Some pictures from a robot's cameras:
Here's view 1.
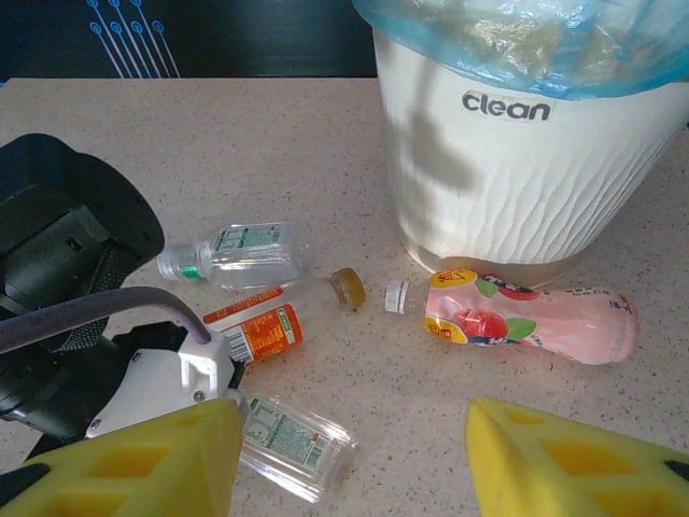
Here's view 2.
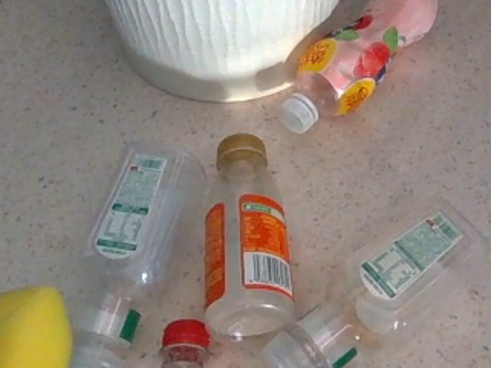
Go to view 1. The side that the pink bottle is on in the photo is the right.
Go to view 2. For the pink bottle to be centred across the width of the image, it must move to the left.
